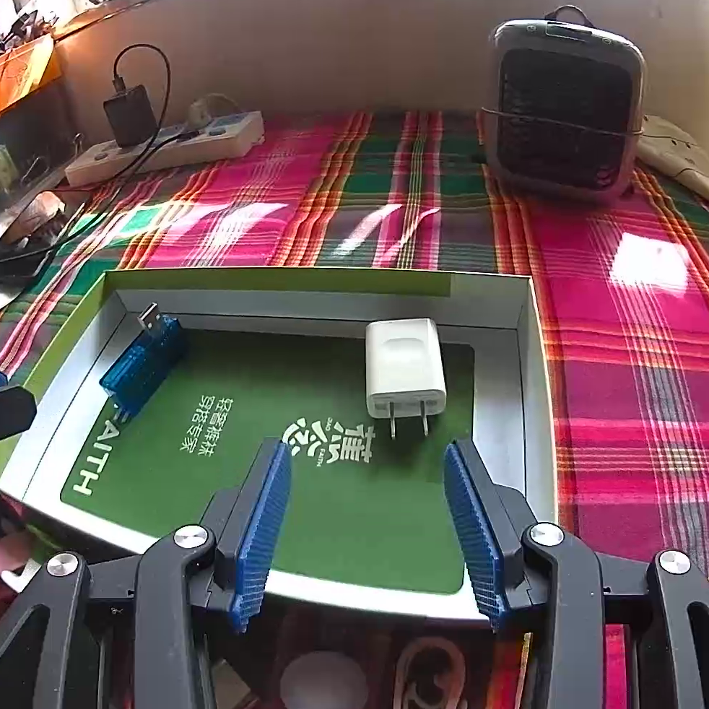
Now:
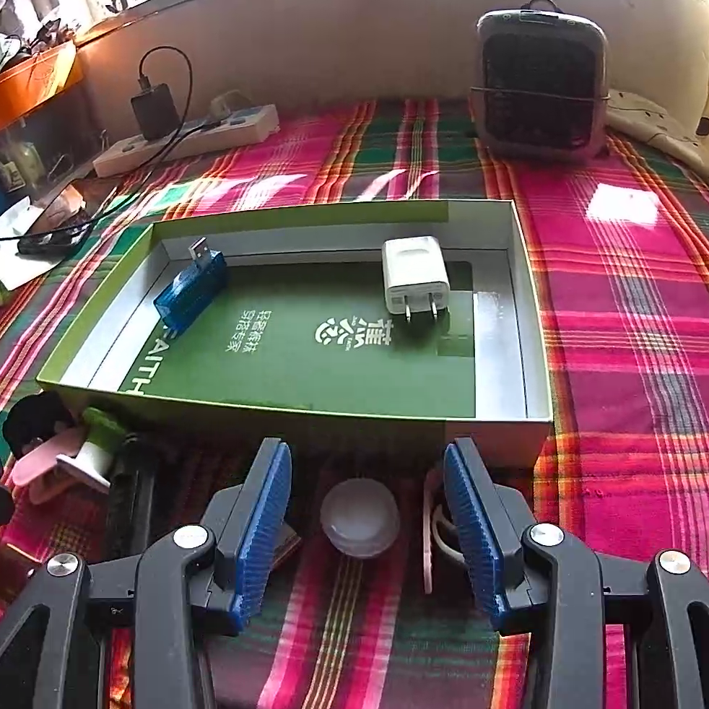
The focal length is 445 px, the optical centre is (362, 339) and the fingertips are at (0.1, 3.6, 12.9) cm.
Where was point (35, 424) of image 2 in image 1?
out of view
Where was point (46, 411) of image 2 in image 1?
out of view
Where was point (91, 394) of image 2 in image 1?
[28, 509]
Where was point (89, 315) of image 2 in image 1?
[39, 381]
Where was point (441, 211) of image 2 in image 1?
[442, 283]
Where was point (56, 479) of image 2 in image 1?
[5, 587]
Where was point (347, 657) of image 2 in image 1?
out of view
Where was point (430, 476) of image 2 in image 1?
[405, 654]
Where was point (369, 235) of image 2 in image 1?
[353, 305]
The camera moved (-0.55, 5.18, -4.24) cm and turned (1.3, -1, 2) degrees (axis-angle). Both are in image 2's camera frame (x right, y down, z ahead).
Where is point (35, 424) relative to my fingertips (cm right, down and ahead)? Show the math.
Match in image 1: out of view, so can't triangulate
Estimated depth ~ 18.3 cm
Right of the camera ~ -17.1 cm
Down from the camera ~ 4.4 cm
From the fingertips = (right, down, depth) - fingertips = (-17.1, 4.4, 18.3) - (0.1, 3.6, 12.9) = (-17.2, 0.8, 5.4) cm
Between the fingers? no
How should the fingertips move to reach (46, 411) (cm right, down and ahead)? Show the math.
Match in image 1: out of view, so can't triangulate
Estimated depth ~ 18.6 cm
Right of the camera ~ -16.4 cm
Down from the camera ~ 3.7 cm
From the fingertips = (right, down, depth) - fingertips = (-16.4, 3.7, 18.6) - (0.1, 3.6, 12.9) = (-16.5, 0.1, 5.7) cm
Between the fingers? no
